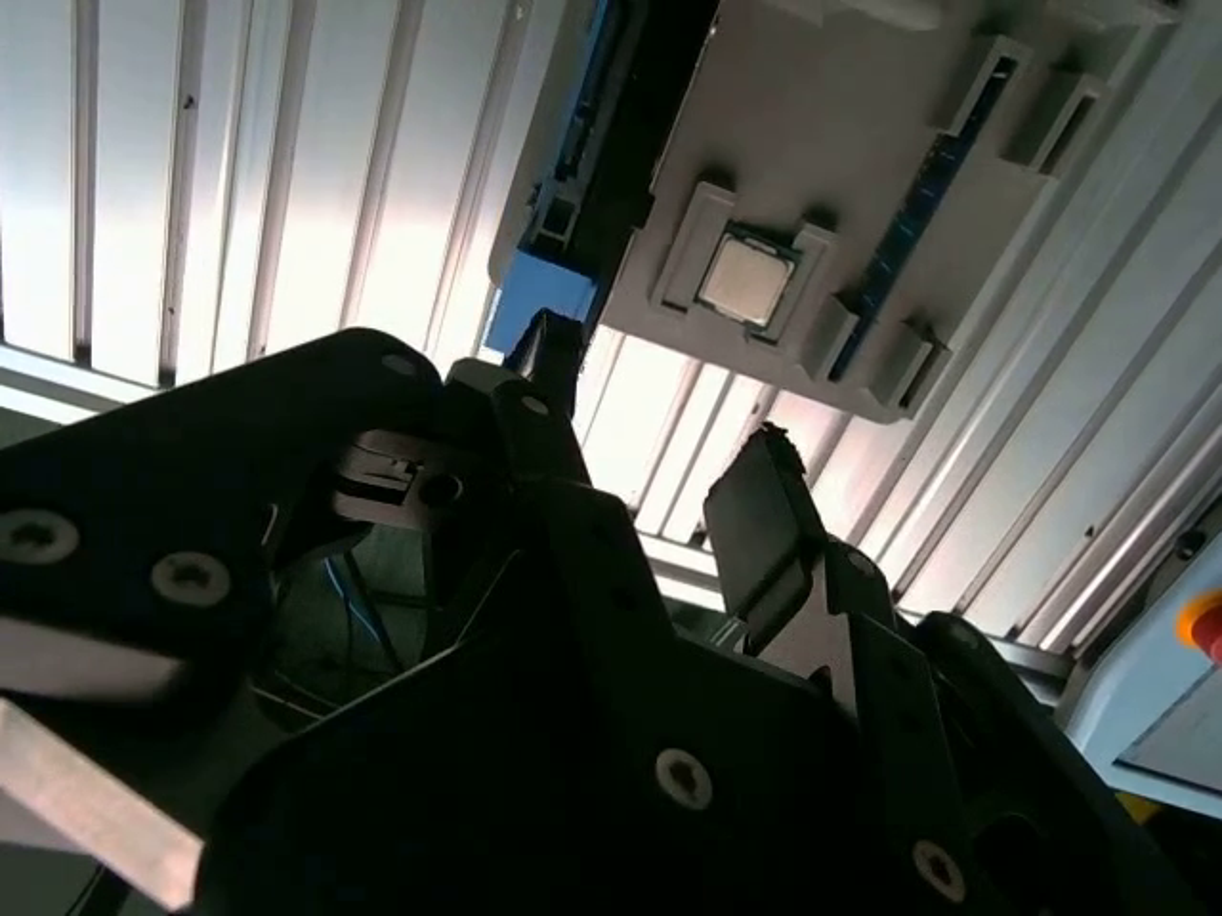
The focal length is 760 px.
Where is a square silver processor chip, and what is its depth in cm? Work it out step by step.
Location: (745, 281)
Edges: (730, 315), (762, 243)
Span in the image = √((762 − 730)² + (315 − 243)²) = 79 px
Real span ≈ 3.3 cm
Distance from the camera = focal length × real span ÷ span in the image = 760 × 3.3 ÷ 79 = 31.7 cm
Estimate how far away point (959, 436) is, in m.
0.378
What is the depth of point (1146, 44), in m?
0.294
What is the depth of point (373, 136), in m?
0.314
